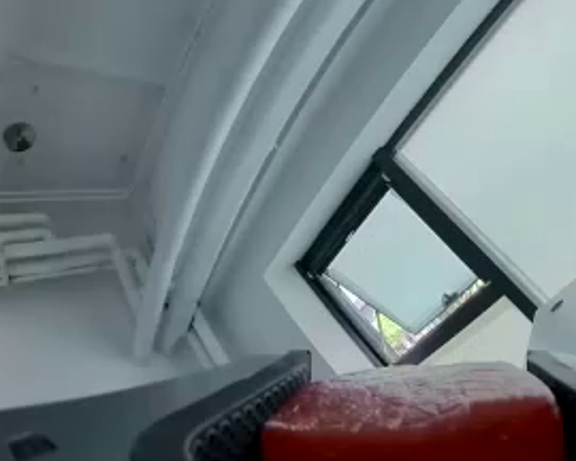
Between pixel (557,118) and pixel (468,442), the one more in the foreground is pixel (468,442).
The distance separating pixel (182,69) and pixel (346,184) is roughly 1.4m.
Taking depth into account, pixel (129,357) and pixel (468,442) are 2.7m apart.
Between pixel (182,69) and pixel (346,184), the one more in the foreground is pixel (346,184).
Weighing pixel (129,357) against pixel (263,161) for camera distance, the nearer is pixel (263,161).
